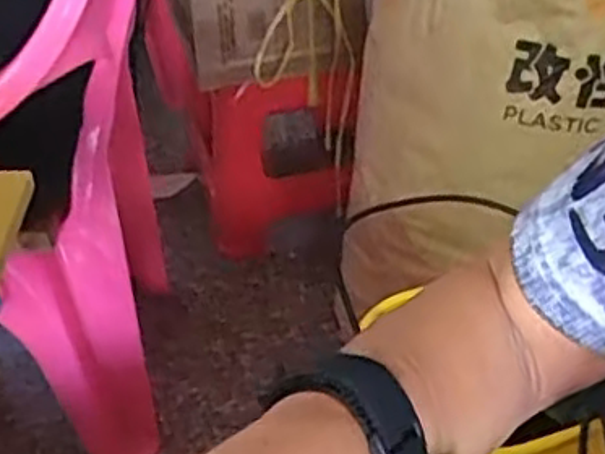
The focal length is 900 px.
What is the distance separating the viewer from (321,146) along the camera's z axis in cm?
127.3

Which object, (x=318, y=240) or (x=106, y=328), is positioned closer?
(x=106, y=328)

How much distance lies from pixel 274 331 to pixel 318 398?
902 mm

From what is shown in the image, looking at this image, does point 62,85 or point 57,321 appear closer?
point 62,85

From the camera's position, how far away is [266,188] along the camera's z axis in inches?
50.12

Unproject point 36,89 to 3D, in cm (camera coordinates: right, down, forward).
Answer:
(-20.3, -10.4, 70.2)

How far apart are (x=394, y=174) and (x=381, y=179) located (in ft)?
0.057

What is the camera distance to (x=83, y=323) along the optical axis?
0.911 meters

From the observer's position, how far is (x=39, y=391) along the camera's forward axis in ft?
3.635

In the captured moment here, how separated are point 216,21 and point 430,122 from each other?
13.16 inches

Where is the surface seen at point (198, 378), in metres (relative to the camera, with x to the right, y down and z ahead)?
(-0.131, 0.192, 1.128)

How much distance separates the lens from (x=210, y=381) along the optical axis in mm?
1124

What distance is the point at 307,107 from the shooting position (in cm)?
123.2

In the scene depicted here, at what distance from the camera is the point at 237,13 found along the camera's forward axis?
1.106 metres

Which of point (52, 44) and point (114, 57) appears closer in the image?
point (52, 44)

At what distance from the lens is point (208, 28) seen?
1104 mm

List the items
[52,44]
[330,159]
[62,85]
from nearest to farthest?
[52,44], [62,85], [330,159]

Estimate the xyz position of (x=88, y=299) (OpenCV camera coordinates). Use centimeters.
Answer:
(-21.6, 7.3, 90.6)

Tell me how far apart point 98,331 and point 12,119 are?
0.966ft

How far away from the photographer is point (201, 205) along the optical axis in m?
1.434

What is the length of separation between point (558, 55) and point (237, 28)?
16.96 inches

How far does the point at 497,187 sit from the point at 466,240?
13.2 cm

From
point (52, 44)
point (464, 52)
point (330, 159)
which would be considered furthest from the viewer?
point (330, 159)
